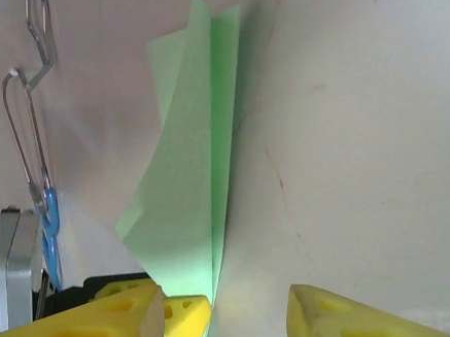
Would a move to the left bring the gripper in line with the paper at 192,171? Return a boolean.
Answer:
true
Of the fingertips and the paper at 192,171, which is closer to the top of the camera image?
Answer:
the paper at 192,171
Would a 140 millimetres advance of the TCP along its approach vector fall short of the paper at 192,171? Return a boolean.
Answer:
false
